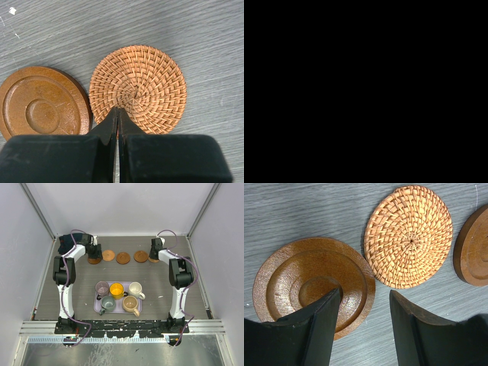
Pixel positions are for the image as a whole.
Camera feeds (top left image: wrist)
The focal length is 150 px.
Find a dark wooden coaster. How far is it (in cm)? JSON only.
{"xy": [40, 103], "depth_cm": 16.0}
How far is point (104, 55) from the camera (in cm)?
15.0
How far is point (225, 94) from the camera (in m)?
0.14
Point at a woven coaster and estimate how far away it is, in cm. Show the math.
Location: (143, 86)
Opposite edges: (91, 78), (185, 97)
Apparent size = √((185 - 91)² + (97 - 78)²) = 96 px
Actual size ≈ 9.1 cm
Distance = focal length × actual size / apparent size = 150 × 9.1 / 96 = 14.2 cm
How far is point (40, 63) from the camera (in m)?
0.16
